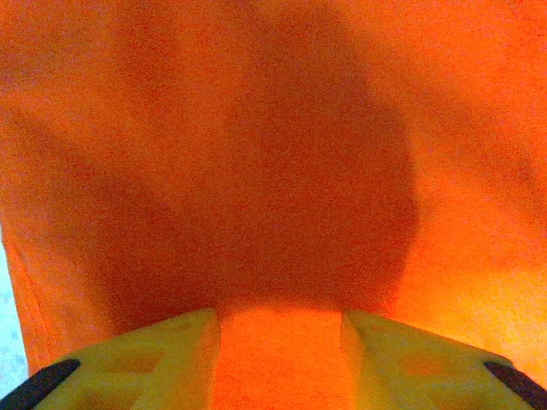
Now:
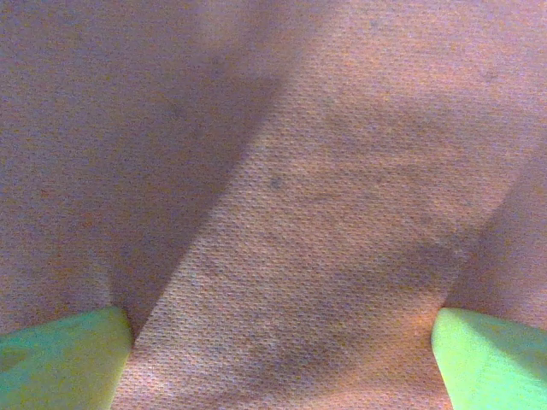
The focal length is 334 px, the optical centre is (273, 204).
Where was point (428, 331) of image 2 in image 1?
moved
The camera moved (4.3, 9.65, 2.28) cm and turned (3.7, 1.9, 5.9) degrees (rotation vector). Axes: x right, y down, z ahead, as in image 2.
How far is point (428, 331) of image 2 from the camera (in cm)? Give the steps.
Same point in image 1: it moved, so can't triangulate
Depth by eye ≈ 9.5 cm
